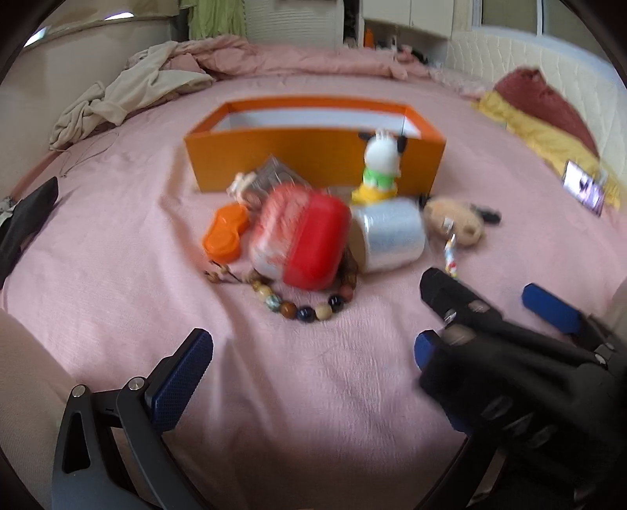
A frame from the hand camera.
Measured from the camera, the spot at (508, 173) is 28 centimeters away.
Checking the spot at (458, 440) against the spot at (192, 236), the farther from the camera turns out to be the spot at (192, 236).
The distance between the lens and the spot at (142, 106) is 56 centimeters.
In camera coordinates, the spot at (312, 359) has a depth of 12 centimeters.
